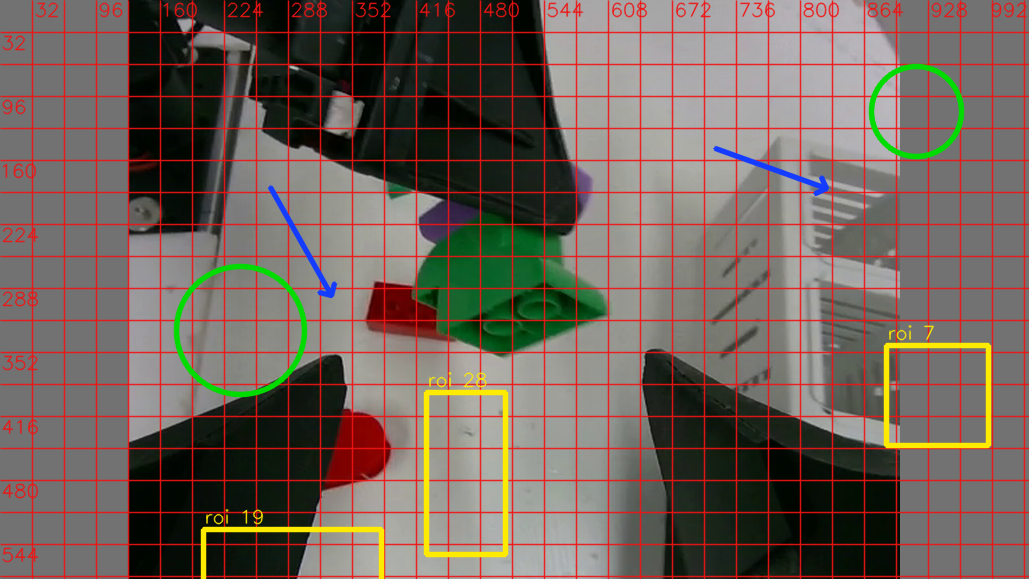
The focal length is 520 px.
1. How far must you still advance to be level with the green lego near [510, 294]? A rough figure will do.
0.02 m
